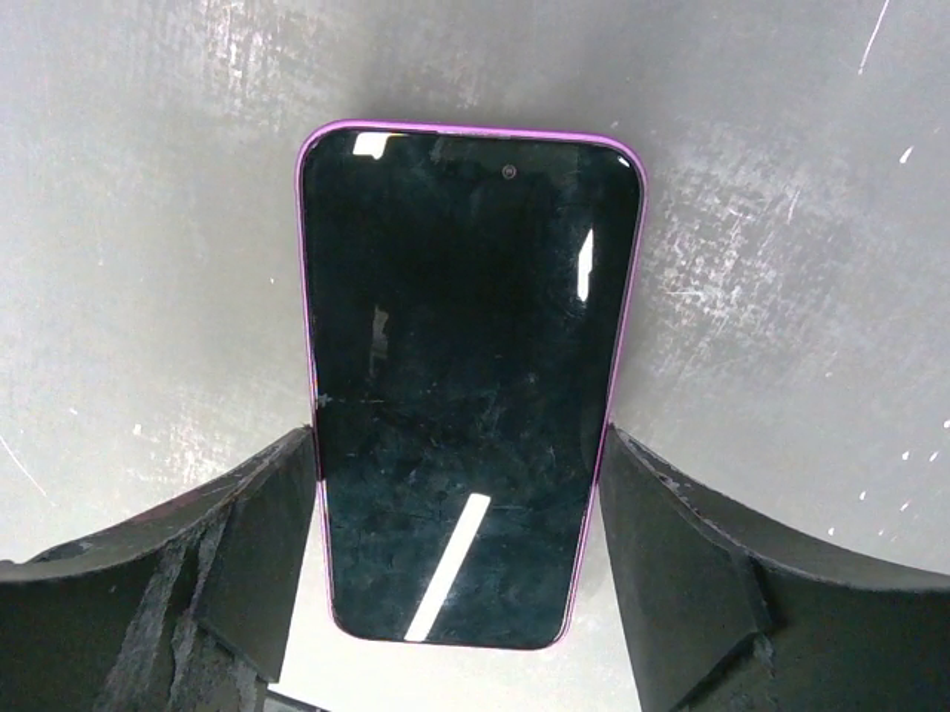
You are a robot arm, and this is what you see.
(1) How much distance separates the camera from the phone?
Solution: 128mm
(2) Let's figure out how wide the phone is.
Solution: 72mm
